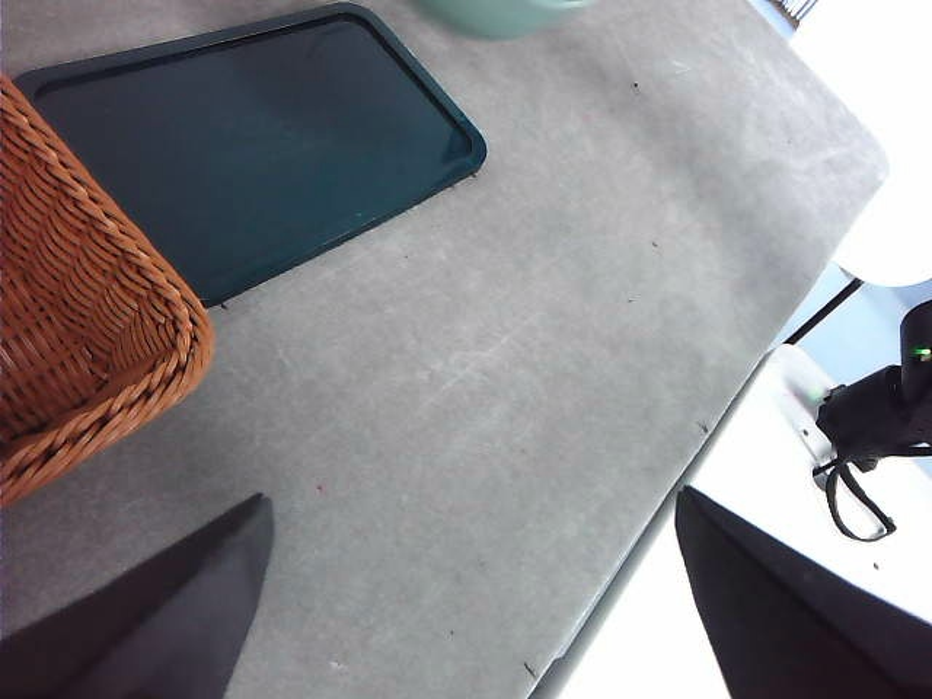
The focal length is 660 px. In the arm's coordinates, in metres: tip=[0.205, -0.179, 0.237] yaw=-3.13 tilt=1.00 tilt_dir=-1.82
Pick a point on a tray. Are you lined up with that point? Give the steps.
Tray: pixel (257, 144)
Where the gripper would land if lowered straight down: (292, 675)
Error right in the picture ≈ -0.070 m
Error up in the picture ≈ 0.291 m
Picture right, in the arm's axes = (cos(yaw), sin(yaw)) = (cos(-3.13), sin(-3.13)) = (-1.000, -0.012)
Picture up, in the arm's axes = (-sin(yaw), cos(yaw)) = (0.012, -1.000)
Move = error right × picture right + error up × picture up = -0.070 × (-1.000, -0.012) + 0.291 × (0.012, -1.000) = (0.073, -0.290) m
Target = tip + move = (0.205, -0.179) + (0.073, -0.290) = (0.278, -0.469) m
Distance to move = √(0.073² + (-0.290)²) = 0.299 m
Lined up (within 0.02 m)? 0.299 ≥ 0.02, so no
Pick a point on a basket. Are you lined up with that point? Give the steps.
Basket: pixel (105, 334)
Where the gripper would land if lowered straight down: (292, 675)
Error right in the picture ≈ -0.109 m
Error up in the picture ≈ 0.128 m
Picture right, in the arm's axes = (cos(yaw), sin(yaw)) = (cos(-3.13), sin(-3.13)) = (-1.000, -0.012)
Picture up, in the arm's axes = (-sin(yaw), cos(yaw)) = (0.012, -1.000)
Move = error right × picture right + error up × picture up = -0.109 × (-1.000, -0.012) + 0.128 × (0.012, -1.000) = (0.111, -0.127) m
Target = tip + move = (0.205, -0.179) + (0.111, -0.127) = (0.316, -0.306) m
Distance to move = √(0.111² + (-0.127)²) = 0.169 m
Lined up (within 0.02 m)? 0.169 ≥ 0.02, so no
